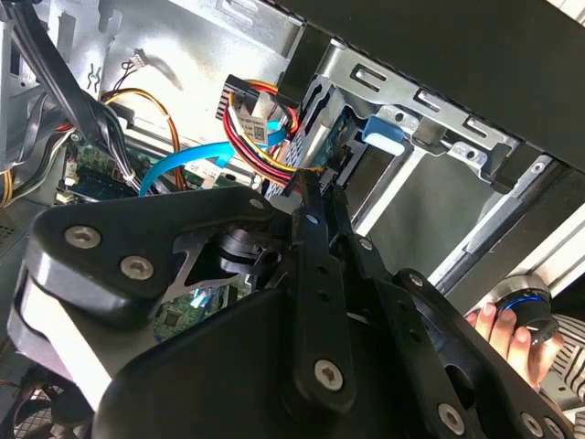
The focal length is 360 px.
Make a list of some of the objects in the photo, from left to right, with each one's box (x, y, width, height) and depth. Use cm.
1. black cable bundle: [13, 134, 50, 64], 29.9 cm
2. green circuit board: [76, 145, 80, 37], 29.7 cm
3. white cable connector: [129, 49, 19, 21], 26.9 cm
4. green circuit board: [154, 275, 96, 66], 40.7 cm
5. multicolored power cable: [223, 80, 77, 107], 15.5 cm

